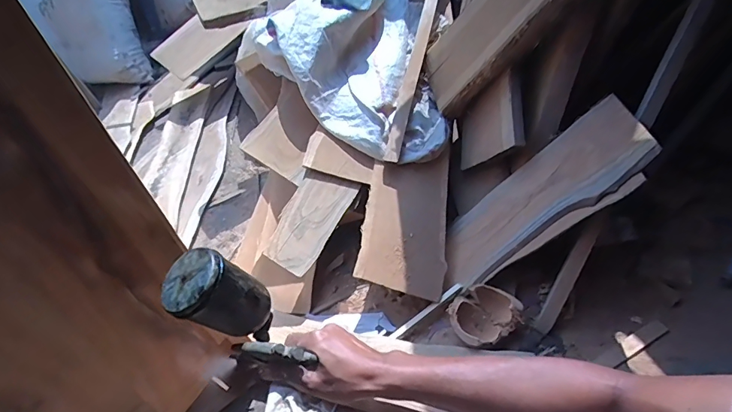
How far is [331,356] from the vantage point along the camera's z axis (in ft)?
1.62

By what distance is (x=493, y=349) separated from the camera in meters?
0.79

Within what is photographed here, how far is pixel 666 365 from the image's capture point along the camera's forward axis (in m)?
0.75

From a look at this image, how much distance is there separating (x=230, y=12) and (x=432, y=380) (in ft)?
3.50

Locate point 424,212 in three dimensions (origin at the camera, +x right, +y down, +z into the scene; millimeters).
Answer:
(132, 14, 965)

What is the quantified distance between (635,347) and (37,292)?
0.91 metres

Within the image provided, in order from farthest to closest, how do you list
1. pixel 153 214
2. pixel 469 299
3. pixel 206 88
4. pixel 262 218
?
1. pixel 206 88
2. pixel 262 218
3. pixel 469 299
4. pixel 153 214

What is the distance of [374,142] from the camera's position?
0.98 metres

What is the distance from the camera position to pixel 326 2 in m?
1.03

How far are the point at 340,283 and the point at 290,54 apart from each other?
0.54m

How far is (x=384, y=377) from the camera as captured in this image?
48.1 centimetres

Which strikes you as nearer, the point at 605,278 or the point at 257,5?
the point at 605,278

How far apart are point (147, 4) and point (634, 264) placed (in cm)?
186.7

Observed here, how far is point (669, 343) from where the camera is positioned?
76.6 cm

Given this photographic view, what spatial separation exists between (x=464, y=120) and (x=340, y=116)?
0.31 m

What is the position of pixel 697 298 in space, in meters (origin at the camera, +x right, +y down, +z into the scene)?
(0.614, 0.172, 0.800)

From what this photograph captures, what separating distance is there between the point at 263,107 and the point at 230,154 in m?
0.22

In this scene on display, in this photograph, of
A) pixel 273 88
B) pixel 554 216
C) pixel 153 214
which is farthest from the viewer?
pixel 273 88

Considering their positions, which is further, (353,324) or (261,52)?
(261,52)

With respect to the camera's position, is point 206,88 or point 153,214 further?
point 206,88

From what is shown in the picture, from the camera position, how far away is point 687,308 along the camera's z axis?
2.610ft

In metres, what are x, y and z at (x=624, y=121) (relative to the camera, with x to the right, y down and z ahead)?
(0.448, -0.146, 0.747)

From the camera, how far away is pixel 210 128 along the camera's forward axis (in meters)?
1.44
